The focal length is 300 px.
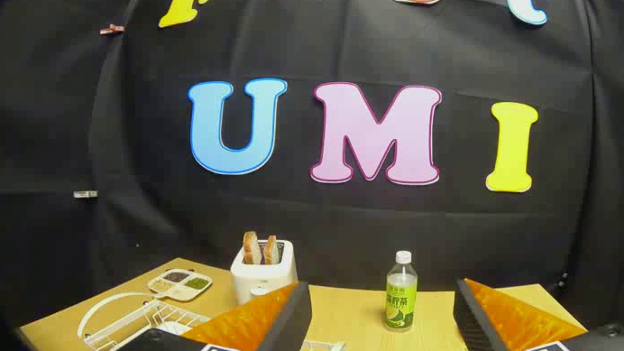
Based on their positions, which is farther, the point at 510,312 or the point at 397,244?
the point at 397,244

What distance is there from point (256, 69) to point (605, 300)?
4.554 ft

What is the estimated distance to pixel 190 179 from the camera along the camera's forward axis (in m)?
0.86

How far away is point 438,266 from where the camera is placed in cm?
74.4

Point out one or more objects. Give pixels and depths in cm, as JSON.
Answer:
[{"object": "white toaster", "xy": [263, 269], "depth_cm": 53.7}, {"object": "green-labelled bottle", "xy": [400, 291], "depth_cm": 48.9}]

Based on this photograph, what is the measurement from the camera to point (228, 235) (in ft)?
2.80

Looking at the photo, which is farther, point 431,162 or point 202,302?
point 431,162

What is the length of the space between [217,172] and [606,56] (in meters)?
1.37

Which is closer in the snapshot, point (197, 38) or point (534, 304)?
point (534, 304)

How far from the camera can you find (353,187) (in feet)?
2.52

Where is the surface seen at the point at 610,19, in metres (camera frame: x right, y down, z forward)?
(1.006, -0.661, 0.474)

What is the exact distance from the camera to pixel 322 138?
774mm

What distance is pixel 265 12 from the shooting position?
788 millimetres

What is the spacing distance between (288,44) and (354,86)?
0.821 ft

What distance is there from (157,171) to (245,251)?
51.2 centimetres

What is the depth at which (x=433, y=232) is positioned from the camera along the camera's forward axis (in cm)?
74.0

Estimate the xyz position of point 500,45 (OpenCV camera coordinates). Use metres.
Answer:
(0.543, -0.459, 0.673)

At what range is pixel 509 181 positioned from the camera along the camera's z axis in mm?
701
